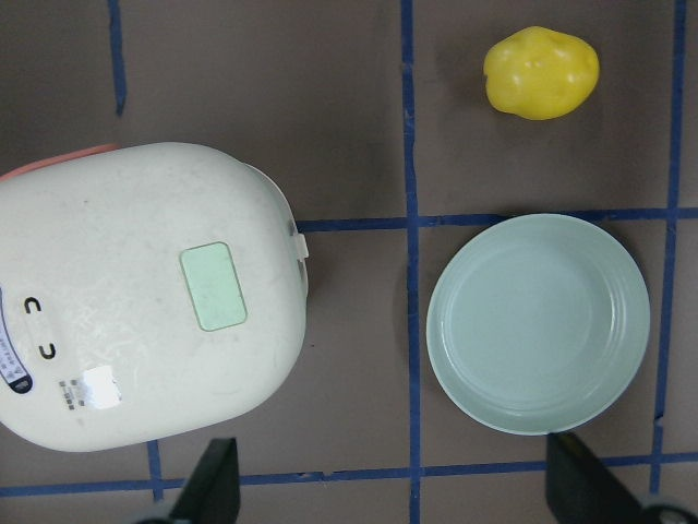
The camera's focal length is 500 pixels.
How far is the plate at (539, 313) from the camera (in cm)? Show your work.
Physical size ≈ 20.2 cm
Opposite edges: (426, 324), (649, 324)
Size in pixels = 649 - 426 = 223 px
Distance from the camera = focal length · physical size / size in pixels = 500 · 20.2 / 223 = 45.3 cm
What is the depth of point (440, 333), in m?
0.449
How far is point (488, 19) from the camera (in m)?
0.428
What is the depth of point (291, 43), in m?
0.426
